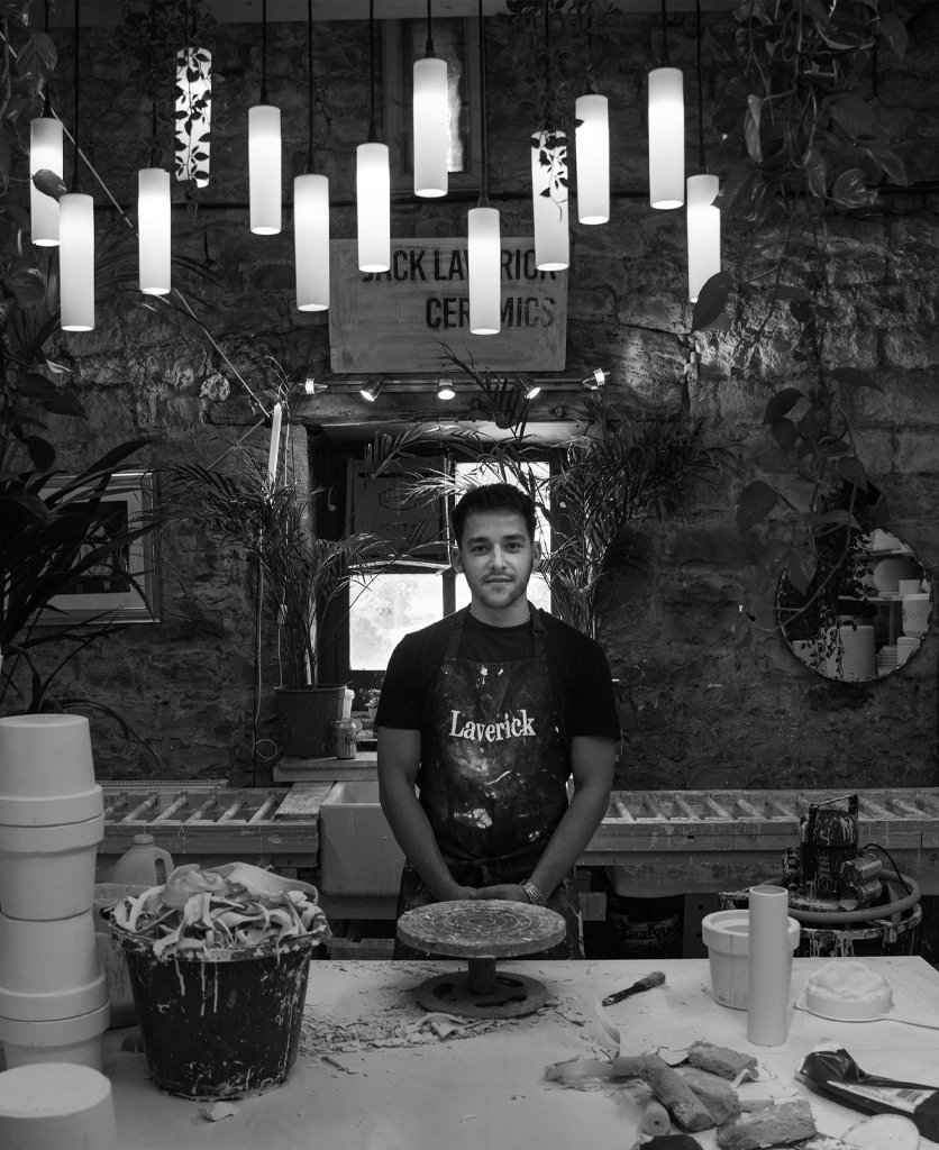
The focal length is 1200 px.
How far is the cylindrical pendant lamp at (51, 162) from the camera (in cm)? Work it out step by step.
Edge pixels: (46, 117), (46, 246)
Real span ≈ 32.5 cm
Span in pixels = 246 - 117 = 129 px
Distance from the camera = focal length · real span / span in pixels = 1200 · 32.5 / 129 = 302.3 cm
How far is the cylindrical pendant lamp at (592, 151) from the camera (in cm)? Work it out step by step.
Edge pixels: (591, 94), (593, 224)
Real span ≈ 32.6 cm
Span in pixels = √((593 - 591)² + (224 - 94)²) = 130 px
Distance from the camera = focal length · real span / span in pixels = 1200 · 32.6 / 130 = 300.9 cm
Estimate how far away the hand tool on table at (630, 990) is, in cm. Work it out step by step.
Edge pixels: (601, 1002), (665, 975)
Real span ≈ 12.4 cm
Span in pixels = √((665 - 601)² + (1002 - 975)²) = 69 px
Distance from the camera = focal length · real span / span in pixels = 1200 · 12.4 / 69 = 215.7 cm
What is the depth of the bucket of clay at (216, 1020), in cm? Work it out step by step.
Edge pixels: (112, 937), (321, 937)
Real span ≈ 29.7 cm
Span in pixels = 321 - 112 = 209 px
Distance from the camera = focal length · real span / span in pixels = 1200 · 29.7 / 209 = 170.5 cm
